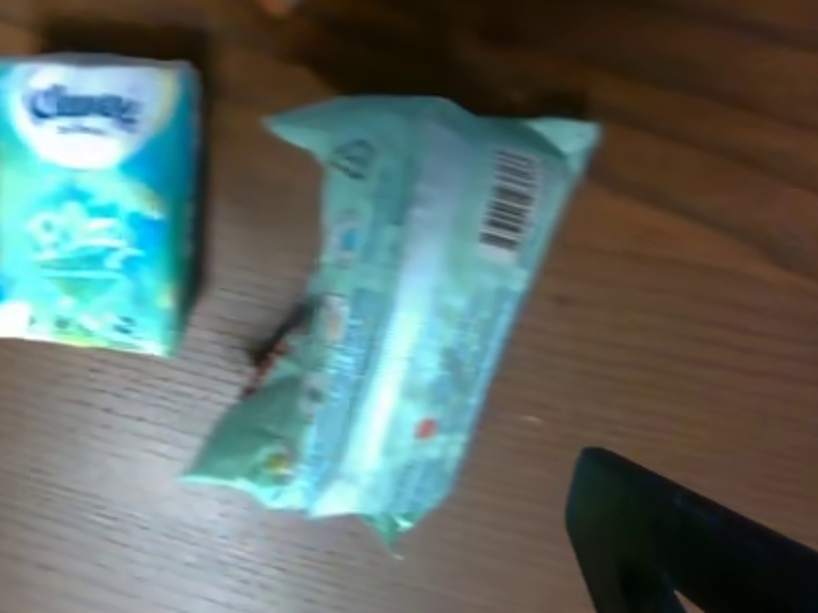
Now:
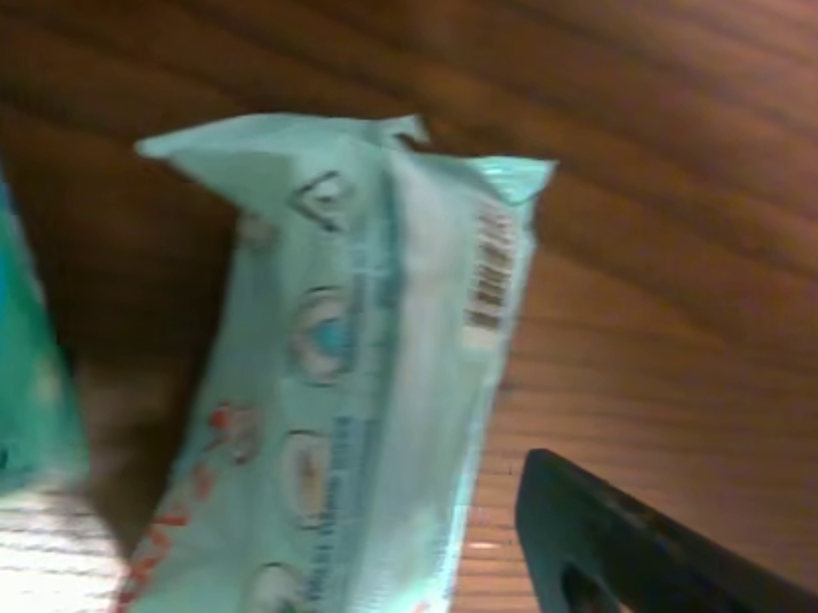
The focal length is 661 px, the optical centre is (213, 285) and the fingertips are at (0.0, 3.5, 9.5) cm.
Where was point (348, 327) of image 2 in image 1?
[365, 235]
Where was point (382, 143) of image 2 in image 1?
[419, 116]
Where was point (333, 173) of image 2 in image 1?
[362, 141]
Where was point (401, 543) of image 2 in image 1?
[404, 374]
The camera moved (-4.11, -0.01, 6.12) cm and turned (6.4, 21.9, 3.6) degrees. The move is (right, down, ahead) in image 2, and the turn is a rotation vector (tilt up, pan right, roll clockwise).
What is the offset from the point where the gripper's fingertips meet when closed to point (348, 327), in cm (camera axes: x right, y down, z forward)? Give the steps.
Same point in image 1: (365, 235)
Lens distortion: small
Without the rotation = (365, 235) rotated by (-6.4, -21.9, -3.6) degrees = (108, 309)
Parallax in x = 108 − 348 = -240 px
Pixels from centre = 108 − 213 = -105 px
Depth = (focal length × move right − pixels from centre × move ahead) ÷ parallax = (661 × (-4.11) − (-105) × 6.12) ÷ (-240) = (-2716.71 − (-642.6)) ÷ (-240) = -2074.11 ÷ (-240) = 8.6 cm
Right of the camera = (x − centre x) × depth ÷ focal length = (348 − 213) × 8.6 ÷ 661 = 1.8 cm
Down from the camera = (y − centre y) × depth ÷ focal length = (327 − 285) × 8.6 ÷ 661 = 0.5 cm
Offset = (right, down, depth) − fingertips = (1.8, 0.5, 8.6) − (0.0, 3.5, 9.5) = (1.8, -3.0, -0.9) cm
If I closed now, would that point be between the fingertips? no
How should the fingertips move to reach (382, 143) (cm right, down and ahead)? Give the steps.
Same point in image 1: (419, 116)
Lens distortion: small
Without the rotation = (419, 116) rotated by (-6.4, -21.9, -3.6) degrees = (150, 195)
Parallax in x = 150 − 382 = -232 px
Pixels from centre = 150 − 213 = -63 px
Depth = (focal length × move right − pixels from centre × move ahead) ÷ parallax = (661 × (-4.11) − (-63) × 6.12) ÷ (-232) = (-2716.71 − (-385.56)) ÷ (-232) = -2331.15 ÷ (-232) = 10.0 cm
Right of the camera = (x − centre x) × depth ÷ focal length = (382 − 213) × 10.0 ÷ 661 = 2.6 cm
Down from the camera = (y − centre y) × depth ÷ focal length = (143 − 285) × 10.0 ÷ 661 = -2.1 cm
Offset = (right, down, depth) − fingertips = (2.6, -2.1, 10.0) − (0.0, 3.5, 9.5) = (2.6, -5.6, 0.5) cm
If I closed now, would that point be between the fingertips? no
